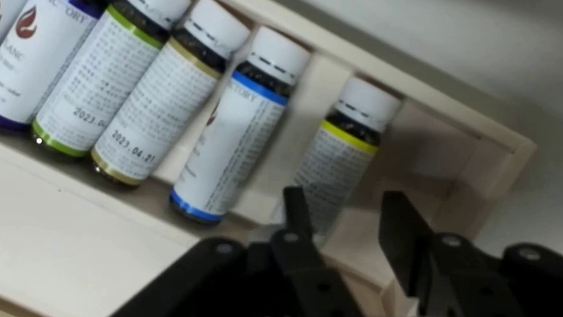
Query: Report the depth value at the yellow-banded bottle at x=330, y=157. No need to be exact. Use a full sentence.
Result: From where the picture was taken, the yellow-banded bottle at x=330, y=157 is about 17 centimetres away.
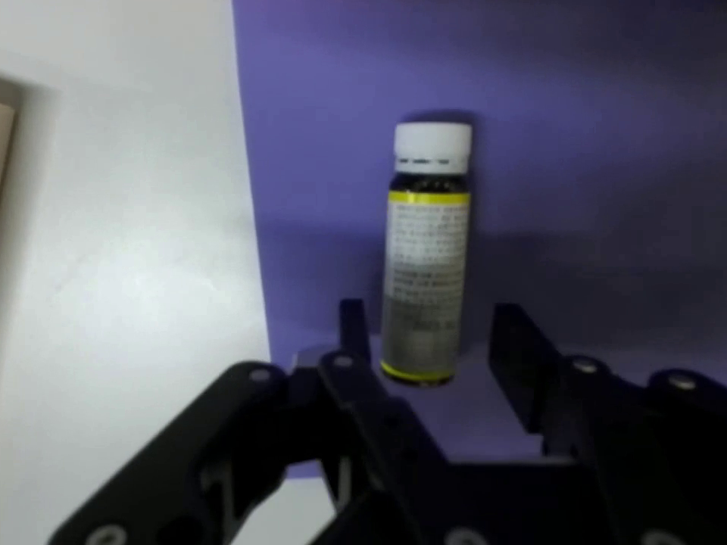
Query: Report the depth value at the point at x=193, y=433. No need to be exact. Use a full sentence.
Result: From where the picture was taken, the point at x=193, y=433 is about 10 centimetres away.
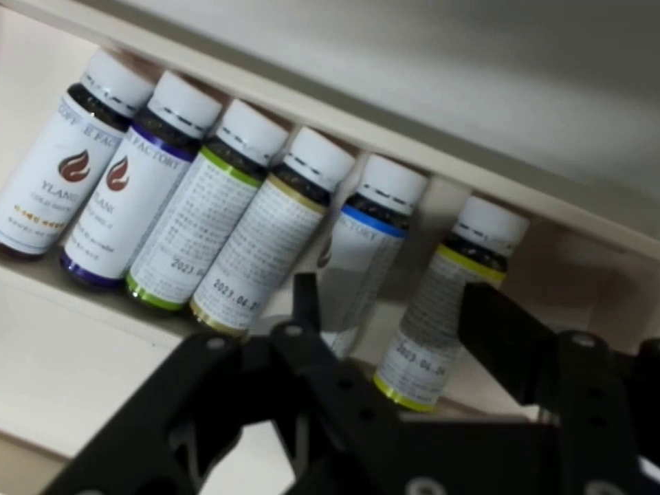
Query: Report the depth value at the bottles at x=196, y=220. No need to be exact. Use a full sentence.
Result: From where the picture was taken, the bottles at x=196, y=220 is about 17 centimetres away.
